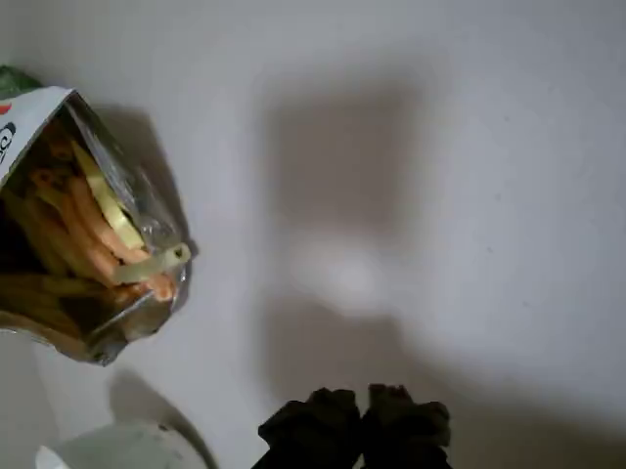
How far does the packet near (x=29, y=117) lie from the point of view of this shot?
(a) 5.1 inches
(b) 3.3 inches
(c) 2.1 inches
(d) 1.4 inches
a
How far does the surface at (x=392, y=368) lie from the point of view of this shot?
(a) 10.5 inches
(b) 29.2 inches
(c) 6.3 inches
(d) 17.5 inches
c
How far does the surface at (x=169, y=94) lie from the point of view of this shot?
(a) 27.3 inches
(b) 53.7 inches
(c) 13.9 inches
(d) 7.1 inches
d
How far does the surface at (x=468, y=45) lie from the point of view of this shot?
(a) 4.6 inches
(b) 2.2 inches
a
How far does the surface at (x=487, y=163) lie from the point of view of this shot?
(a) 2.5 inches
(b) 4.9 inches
b
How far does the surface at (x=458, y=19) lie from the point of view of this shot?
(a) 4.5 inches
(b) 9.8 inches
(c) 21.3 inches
a
